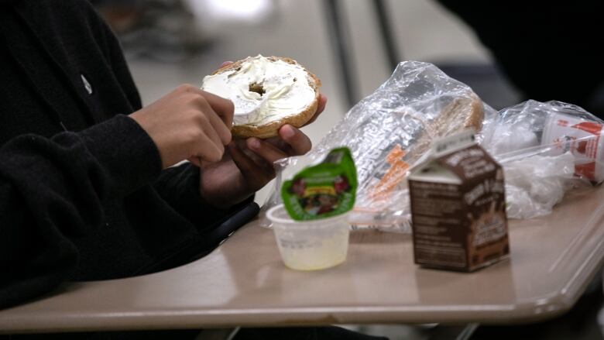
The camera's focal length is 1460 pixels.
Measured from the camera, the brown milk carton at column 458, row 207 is 3 feet away.
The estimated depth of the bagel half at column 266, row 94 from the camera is 4 feet.
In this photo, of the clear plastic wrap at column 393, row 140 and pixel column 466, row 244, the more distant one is the clear plastic wrap at column 393, row 140.
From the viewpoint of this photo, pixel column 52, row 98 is 4 feet away.
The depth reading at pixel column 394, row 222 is 4 feet.
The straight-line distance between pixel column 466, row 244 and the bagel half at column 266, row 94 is 1 foot.
